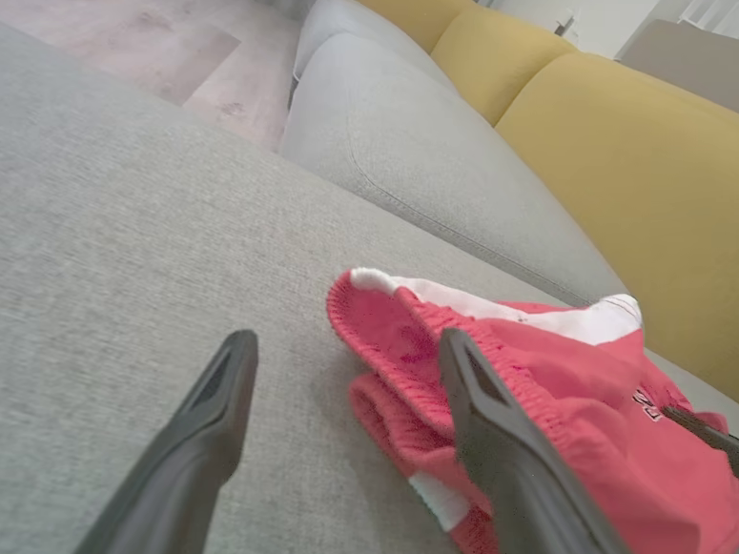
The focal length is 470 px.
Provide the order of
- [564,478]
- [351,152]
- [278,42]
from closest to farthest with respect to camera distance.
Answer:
[564,478] < [351,152] < [278,42]

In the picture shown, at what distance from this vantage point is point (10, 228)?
0.146m

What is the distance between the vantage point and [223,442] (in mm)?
77

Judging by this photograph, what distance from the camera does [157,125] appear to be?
0.860ft

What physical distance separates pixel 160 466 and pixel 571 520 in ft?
0.197

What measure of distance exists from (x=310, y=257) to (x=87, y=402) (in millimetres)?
128

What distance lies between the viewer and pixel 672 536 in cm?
13.8

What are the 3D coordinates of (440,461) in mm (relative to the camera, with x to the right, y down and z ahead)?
(21, 55, 136)

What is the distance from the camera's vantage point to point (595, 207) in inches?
39.80

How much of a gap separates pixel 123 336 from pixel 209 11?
8.032 ft

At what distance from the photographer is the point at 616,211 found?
95.7cm

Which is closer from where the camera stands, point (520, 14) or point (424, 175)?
point (424, 175)

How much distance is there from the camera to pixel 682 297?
2.463 ft

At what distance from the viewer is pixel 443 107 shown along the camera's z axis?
39.86 inches

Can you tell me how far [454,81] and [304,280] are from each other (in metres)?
2.022

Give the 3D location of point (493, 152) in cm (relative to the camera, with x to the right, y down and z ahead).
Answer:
(23.1, -23.3, 90.4)

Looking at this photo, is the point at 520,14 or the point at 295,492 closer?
the point at 295,492

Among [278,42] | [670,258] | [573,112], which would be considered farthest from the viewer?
[278,42]

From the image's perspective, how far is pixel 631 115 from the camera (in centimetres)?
104.8

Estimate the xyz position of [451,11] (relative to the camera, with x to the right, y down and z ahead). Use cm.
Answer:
(41.7, -135.6, 248.1)

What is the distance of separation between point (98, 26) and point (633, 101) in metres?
1.433

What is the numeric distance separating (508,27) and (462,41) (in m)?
0.400

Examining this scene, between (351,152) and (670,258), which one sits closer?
(351,152)
